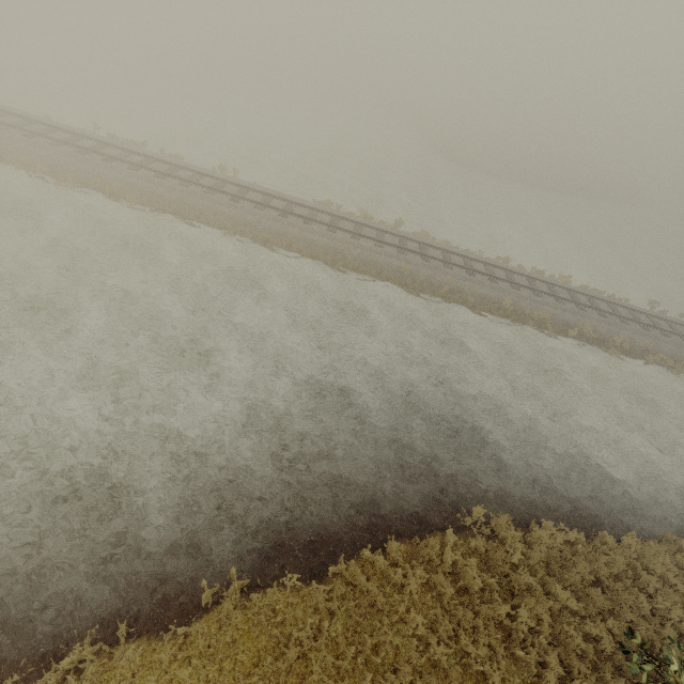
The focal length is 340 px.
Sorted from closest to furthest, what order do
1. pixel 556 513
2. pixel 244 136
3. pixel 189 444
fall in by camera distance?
pixel 189 444 < pixel 556 513 < pixel 244 136

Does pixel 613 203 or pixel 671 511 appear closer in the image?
pixel 671 511

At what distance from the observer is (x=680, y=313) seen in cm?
2653

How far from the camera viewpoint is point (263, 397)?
11422 mm

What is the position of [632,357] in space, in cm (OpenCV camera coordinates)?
(1648, 88, 1942)

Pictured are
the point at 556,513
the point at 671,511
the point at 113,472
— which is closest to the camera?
the point at 113,472

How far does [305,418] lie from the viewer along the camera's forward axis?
1120cm

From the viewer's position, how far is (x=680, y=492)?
13062 millimetres

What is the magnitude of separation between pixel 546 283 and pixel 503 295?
438 centimetres

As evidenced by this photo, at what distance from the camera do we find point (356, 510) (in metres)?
9.43

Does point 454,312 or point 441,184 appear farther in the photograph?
point 441,184

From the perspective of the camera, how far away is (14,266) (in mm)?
12938

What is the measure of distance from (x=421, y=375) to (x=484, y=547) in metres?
6.35

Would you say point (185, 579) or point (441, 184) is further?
point (441, 184)

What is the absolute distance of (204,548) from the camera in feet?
26.1

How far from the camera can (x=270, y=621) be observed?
7.16 meters

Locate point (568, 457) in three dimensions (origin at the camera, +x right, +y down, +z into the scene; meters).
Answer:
(8.50, 4.36, 12.86)

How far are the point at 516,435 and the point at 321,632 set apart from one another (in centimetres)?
946
